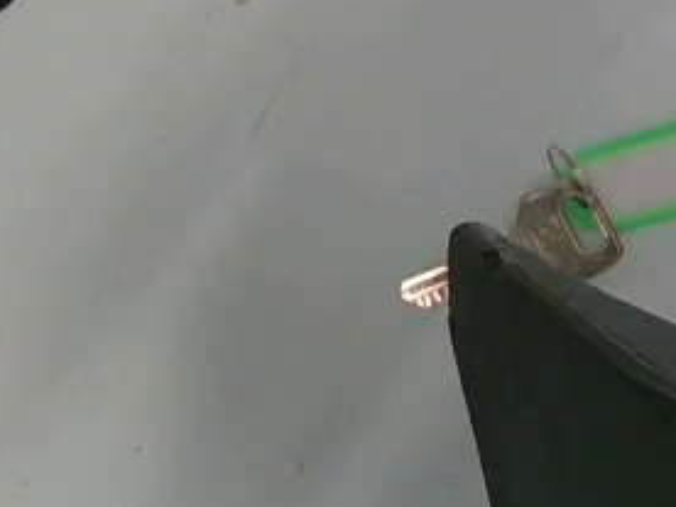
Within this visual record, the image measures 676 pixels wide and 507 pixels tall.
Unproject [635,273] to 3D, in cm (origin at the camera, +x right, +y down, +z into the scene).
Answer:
(7.0, 0.4, 24.2)

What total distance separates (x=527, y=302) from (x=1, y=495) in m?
0.179

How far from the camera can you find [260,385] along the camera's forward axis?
0.246 m

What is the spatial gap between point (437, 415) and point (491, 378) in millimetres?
109

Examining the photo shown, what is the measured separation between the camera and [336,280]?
0.817 feet

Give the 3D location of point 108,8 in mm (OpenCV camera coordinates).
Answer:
(-67, -72, 270)

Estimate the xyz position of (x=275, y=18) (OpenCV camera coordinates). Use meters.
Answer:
(-0.017, -0.066, 0.264)

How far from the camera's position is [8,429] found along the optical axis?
251mm

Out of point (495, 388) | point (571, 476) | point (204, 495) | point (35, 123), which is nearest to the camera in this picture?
point (571, 476)

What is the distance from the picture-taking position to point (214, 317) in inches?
9.87

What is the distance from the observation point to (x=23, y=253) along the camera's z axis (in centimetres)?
25.9

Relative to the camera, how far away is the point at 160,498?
244mm

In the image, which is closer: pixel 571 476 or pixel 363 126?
pixel 571 476

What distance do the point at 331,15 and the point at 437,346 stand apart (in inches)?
3.66

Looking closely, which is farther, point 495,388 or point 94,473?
point 94,473

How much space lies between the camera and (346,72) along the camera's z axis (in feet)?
0.849

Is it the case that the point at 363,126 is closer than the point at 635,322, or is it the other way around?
the point at 635,322

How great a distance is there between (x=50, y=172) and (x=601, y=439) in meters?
0.198

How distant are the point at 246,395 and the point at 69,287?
0.056 meters

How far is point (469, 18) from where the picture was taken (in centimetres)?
25.8

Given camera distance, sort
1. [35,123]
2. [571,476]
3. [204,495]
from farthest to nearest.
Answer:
[35,123]
[204,495]
[571,476]

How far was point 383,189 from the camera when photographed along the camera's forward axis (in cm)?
25.2
